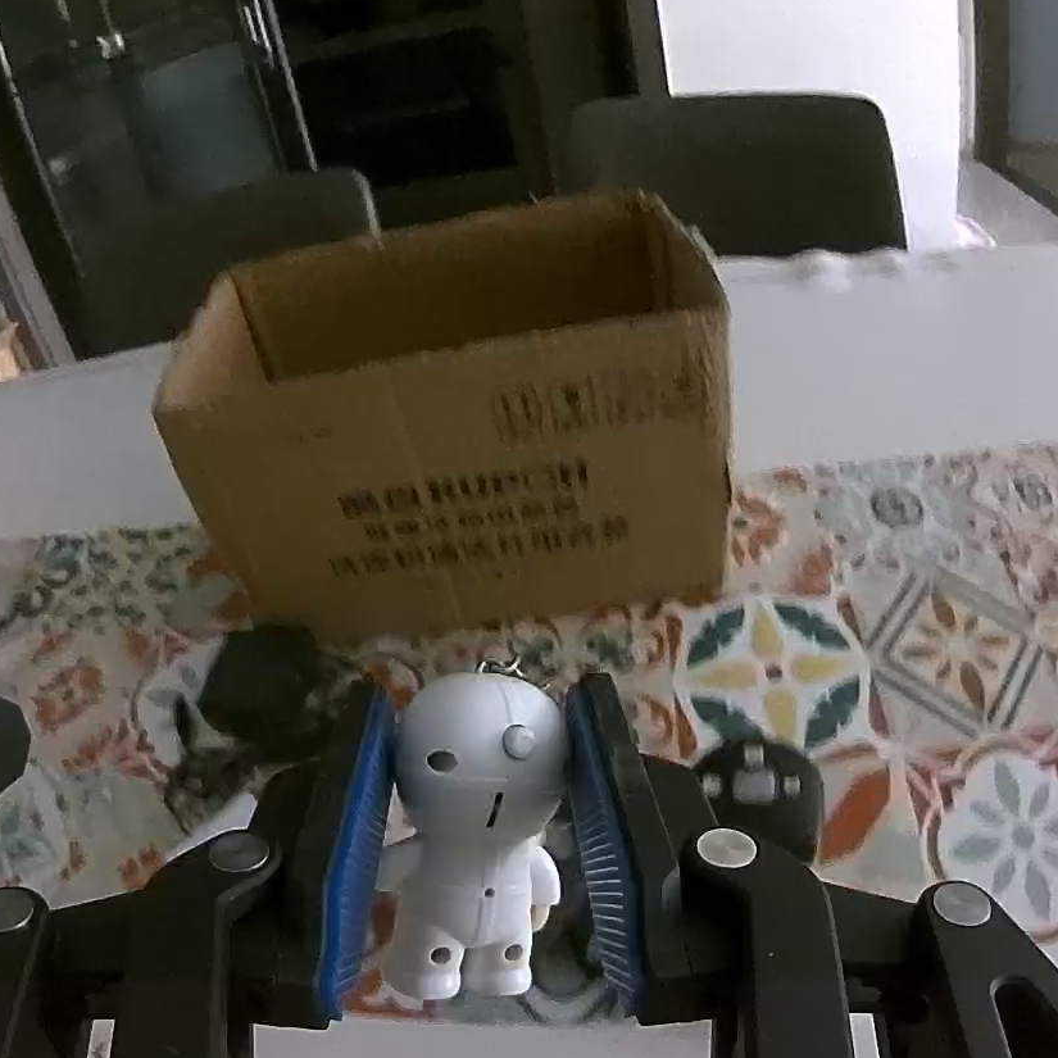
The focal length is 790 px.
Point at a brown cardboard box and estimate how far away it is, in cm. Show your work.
Position in the image: (461, 422)
Opposite edges: (172, 458), (728, 384)
Size in pixels = √((728 - 172)² + (458 - 384)²) = 561 px
True size ≈ 22.3 cm
Depth = focal length × true size / size in pixels = 790 × 22.3 / 561 = 31.4 cm
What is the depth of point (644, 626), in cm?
36.3
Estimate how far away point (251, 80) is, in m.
1.420
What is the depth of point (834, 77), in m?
1.219
